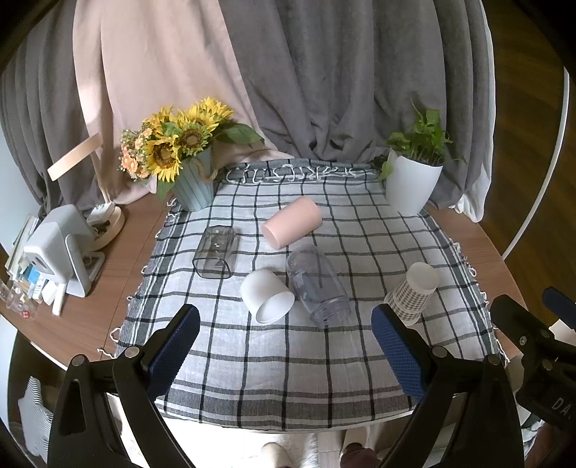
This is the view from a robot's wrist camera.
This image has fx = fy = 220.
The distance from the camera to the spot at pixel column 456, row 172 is 0.440 m.
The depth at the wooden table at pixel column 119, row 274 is 0.411 m.
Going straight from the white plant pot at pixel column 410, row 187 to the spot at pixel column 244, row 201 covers 0.420 m.
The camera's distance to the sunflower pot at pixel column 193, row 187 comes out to 0.494 m.
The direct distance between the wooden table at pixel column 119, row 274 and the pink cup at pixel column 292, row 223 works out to 0.420 m.
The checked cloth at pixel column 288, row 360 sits 0.291 m from the camera.
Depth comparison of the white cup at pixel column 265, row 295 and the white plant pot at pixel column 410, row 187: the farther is the white plant pot.
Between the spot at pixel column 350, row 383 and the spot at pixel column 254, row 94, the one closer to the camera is the spot at pixel column 350, row 383.
